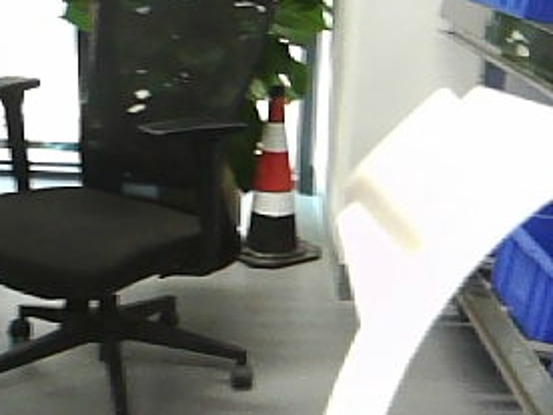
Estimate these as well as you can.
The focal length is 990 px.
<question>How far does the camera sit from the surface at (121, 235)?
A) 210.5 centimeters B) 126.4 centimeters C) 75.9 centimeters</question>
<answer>A</answer>
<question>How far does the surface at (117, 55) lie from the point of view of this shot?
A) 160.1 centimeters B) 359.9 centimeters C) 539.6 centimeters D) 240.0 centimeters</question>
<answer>D</answer>
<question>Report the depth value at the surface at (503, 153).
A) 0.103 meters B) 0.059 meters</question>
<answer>A</answer>
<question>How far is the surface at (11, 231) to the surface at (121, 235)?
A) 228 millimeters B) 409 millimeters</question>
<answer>A</answer>
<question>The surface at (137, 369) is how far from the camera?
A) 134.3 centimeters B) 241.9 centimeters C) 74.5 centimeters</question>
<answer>B</answer>
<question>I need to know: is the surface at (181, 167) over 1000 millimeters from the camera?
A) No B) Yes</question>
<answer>B</answer>
